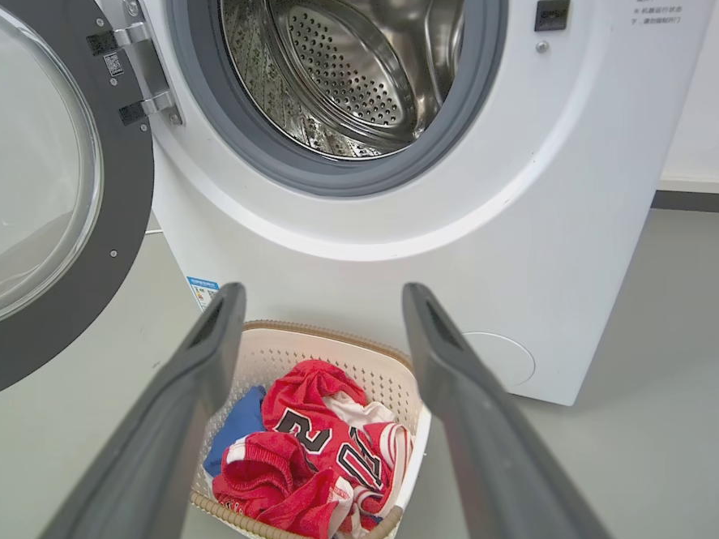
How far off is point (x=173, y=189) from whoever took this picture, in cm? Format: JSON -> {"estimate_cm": 54.7}
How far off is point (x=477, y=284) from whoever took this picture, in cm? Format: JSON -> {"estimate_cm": 47.7}
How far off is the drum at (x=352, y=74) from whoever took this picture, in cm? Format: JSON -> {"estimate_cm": 75.8}
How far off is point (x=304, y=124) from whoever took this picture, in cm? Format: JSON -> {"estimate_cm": 76.8}
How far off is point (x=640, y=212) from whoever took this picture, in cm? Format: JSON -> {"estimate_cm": 37.0}
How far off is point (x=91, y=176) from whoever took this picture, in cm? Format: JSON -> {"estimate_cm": 42.7}
